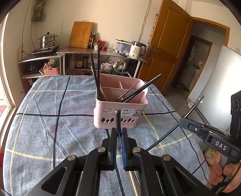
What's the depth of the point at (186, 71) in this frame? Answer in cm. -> 288.5 centimetres.
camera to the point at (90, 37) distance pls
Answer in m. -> 1.248 metres.
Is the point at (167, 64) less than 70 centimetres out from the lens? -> No.
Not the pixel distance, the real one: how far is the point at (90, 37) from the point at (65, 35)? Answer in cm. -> 41.4 centimetres.
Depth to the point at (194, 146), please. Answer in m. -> 0.296 metres.
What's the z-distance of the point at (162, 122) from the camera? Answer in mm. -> 387 millimetres.
